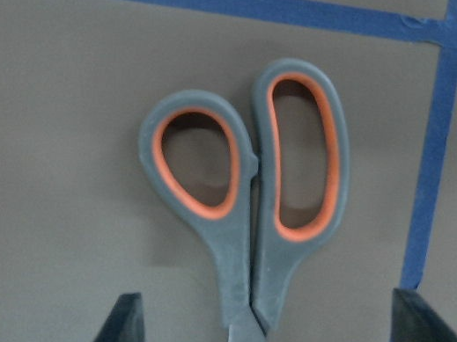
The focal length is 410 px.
How far is the handle at (283,245) from the tool's pointing line, up or down, in the wrist camera image?
21 millimetres up

how far left or right do the fingers have to go to be in line with the handle at (283,245)
8 millimetres to the right

Ignoring left-right and up-down, how far ahead of the fingers along the approach axis is the handle at (283,245)?
Approximately 6 millimetres

